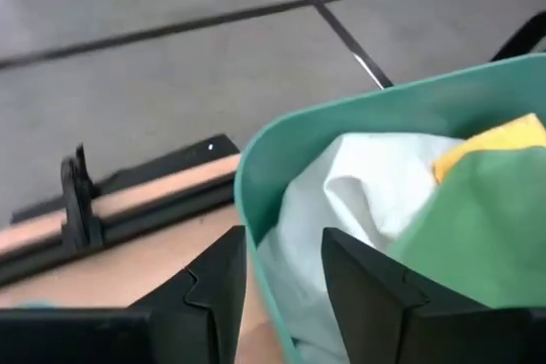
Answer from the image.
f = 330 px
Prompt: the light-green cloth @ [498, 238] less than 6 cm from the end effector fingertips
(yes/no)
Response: No.

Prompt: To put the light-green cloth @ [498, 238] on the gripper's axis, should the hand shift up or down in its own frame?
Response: Down.

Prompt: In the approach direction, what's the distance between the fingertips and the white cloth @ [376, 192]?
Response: ~7.0 cm.

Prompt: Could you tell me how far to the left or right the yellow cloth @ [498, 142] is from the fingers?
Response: 14.7 cm right.

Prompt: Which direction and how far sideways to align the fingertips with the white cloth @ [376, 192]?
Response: 5.4 cm right.

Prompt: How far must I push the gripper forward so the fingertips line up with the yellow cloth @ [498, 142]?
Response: ~11.4 cm.

